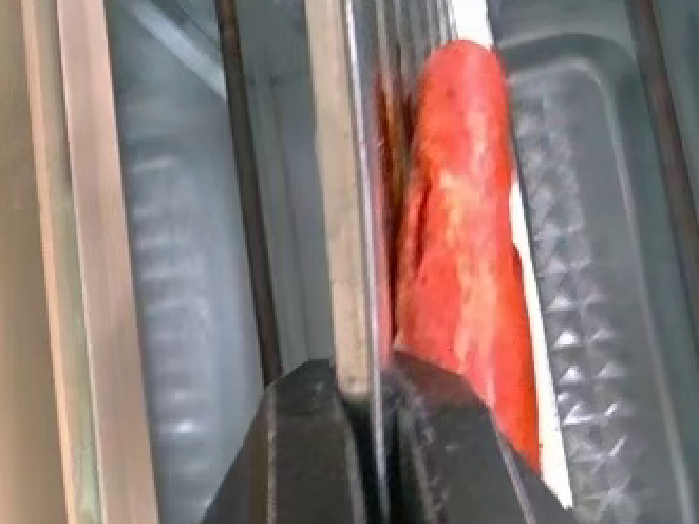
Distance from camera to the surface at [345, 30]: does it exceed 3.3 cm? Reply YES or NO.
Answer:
YES
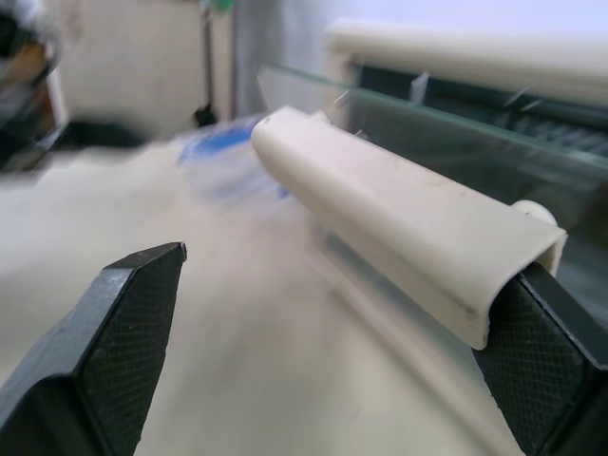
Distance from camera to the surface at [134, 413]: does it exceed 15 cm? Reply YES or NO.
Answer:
NO
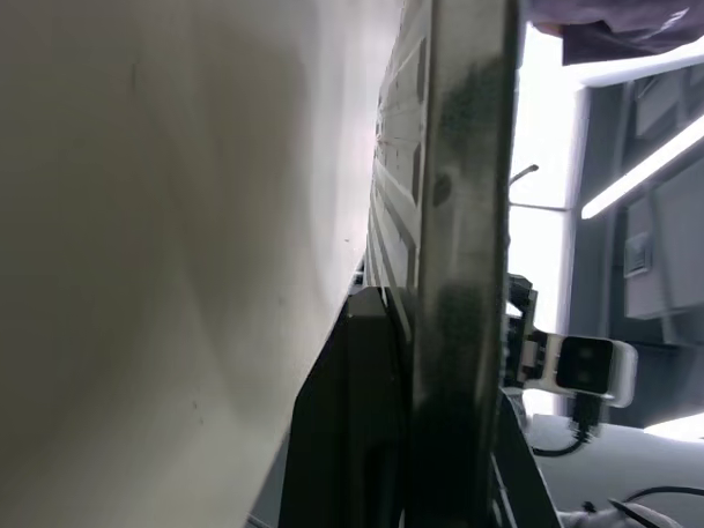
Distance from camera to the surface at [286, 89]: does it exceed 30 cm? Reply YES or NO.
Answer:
NO
